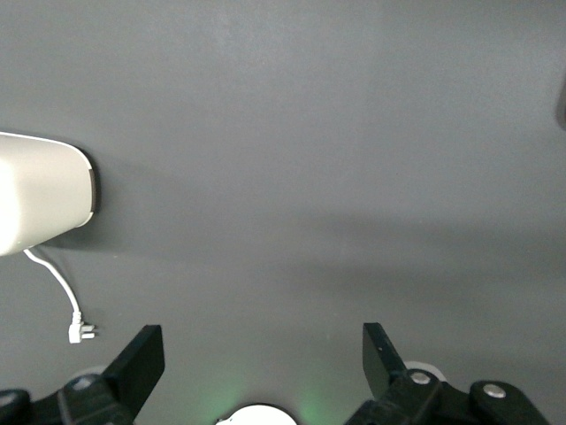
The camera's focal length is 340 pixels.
Can you tell how much farther the camera is from point (430, 367) than from point (406, 127)? Round it. Don't use digits.
Eleven centimetres.
depth from camera for point (261, 175)
Round it. Don't use digits.
Fifty-two centimetres.
Checking: how far is point (219, 75) from my camera right now? Round it. Don't use digits.
Forty-nine centimetres.
Give me the range from the camera to point (311, 186). Round it. Don't use digits.
Fifty-two centimetres.
Is the gap between the camera and point (297, 181) smaller than 110 centimetres? Reply YES or NO.
YES.
